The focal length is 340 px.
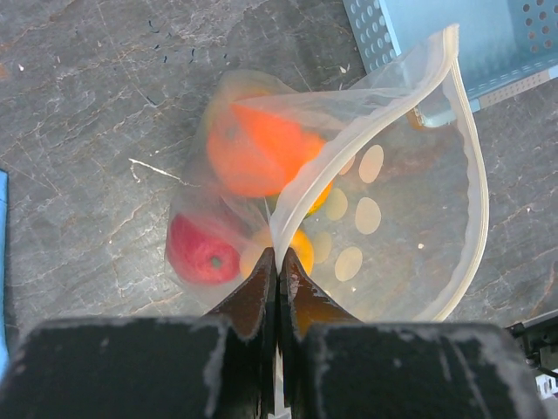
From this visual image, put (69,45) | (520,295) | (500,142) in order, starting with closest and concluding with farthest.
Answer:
(69,45) < (500,142) < (520,295)

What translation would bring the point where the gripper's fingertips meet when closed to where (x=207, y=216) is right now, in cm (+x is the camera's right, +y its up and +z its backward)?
(-7.4, 1.1, -18.8)

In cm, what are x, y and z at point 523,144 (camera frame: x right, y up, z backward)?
(29.9, 8.0, -42.0)

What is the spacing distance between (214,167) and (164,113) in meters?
0.074

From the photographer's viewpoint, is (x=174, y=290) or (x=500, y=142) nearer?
(x=174, y=290)

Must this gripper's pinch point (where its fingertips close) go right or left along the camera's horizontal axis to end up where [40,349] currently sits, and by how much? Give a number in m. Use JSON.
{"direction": "left", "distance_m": 0.021}

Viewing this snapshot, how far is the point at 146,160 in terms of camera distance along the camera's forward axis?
1.117 feet

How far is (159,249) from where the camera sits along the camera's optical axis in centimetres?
35.5

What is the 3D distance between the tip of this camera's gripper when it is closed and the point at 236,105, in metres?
0.232

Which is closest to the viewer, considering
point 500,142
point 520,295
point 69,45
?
point 69,45

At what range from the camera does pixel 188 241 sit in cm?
32.3

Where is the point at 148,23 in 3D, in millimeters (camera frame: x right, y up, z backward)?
(-130, 178, -324)

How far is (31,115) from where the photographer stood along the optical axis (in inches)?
12.45

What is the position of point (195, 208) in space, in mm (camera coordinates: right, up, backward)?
(-90, 1, -344)

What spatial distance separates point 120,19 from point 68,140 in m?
0.125

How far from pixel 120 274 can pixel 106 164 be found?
113 millimetres

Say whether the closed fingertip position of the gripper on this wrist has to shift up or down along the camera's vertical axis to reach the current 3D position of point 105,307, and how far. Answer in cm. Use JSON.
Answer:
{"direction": "down", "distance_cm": 8.4}

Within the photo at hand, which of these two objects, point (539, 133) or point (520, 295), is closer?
point (539, 133)

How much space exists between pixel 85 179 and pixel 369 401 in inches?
14.49

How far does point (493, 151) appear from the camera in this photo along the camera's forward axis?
41.4 cm

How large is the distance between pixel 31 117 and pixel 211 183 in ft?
0.581

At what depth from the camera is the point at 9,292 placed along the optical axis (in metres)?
0.333

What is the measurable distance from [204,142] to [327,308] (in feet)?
0.964

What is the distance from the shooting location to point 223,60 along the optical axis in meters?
0.341

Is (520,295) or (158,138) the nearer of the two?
(158,138)

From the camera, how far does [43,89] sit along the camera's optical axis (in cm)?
31.5

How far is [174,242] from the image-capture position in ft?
1.098
